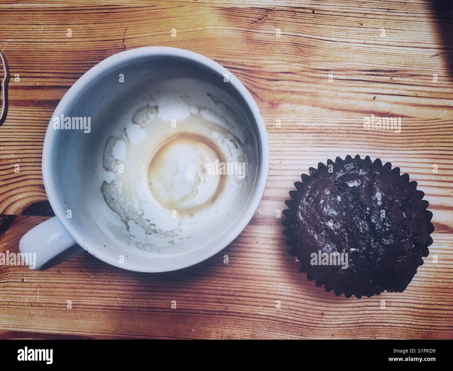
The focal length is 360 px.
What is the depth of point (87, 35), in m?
0.199
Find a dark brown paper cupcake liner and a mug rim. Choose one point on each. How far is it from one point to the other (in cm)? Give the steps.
Dark brown paper cupcake liner: pixel (329, 271), depth ~ 18.2 cm
Mug rim: pixel (243, 215), depth ~ 14.9 cm
Difference across the image ~ 5.4 cm
Depth difference = 18.2 - 14.9 = 3.3 cm
Straight-line distance = sqrt(difference across the image**2 + depth difference**2) = sqrt(5.4**2 + 3.3**2) = 6.3 cm
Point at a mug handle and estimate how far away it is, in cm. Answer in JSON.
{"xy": [49, 244], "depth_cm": 14.7}
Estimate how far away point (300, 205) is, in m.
0.184
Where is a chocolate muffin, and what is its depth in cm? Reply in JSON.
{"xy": [359, 227], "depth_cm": 17.9}
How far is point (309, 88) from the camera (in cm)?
19.6
